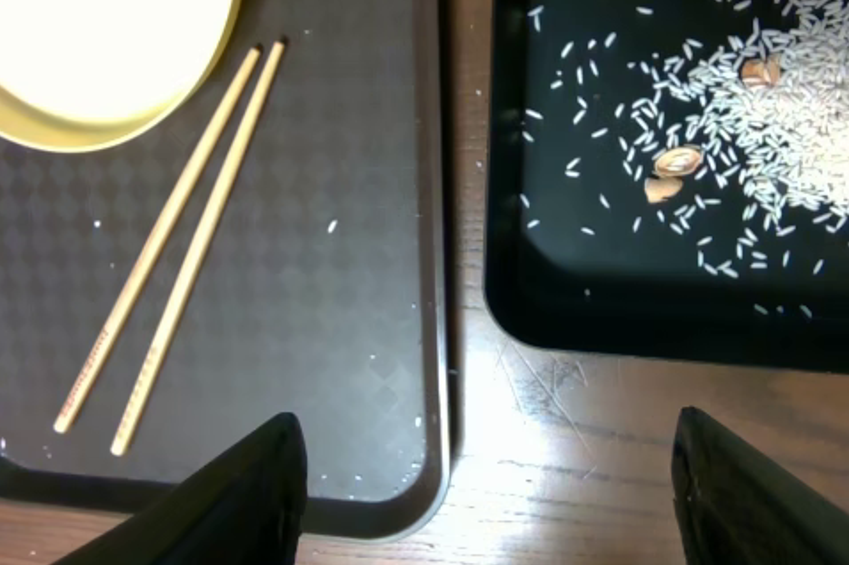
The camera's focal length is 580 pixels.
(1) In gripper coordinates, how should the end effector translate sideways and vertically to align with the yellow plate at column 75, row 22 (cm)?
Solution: Shift 19.4 centimeters left and 5.7 centimeters up.
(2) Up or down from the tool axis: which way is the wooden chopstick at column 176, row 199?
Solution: The gripper should go down.
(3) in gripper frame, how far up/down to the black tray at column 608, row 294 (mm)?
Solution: Go 54 millimeters down.
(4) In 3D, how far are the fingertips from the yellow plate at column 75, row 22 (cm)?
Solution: 29.9 centimeters.
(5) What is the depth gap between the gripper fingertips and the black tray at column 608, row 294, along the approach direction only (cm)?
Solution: Estimated 15.6 centimeters.
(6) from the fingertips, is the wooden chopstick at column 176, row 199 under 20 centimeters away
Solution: no
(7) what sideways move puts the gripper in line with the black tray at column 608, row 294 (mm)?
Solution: Maybe 57 millimeters right.
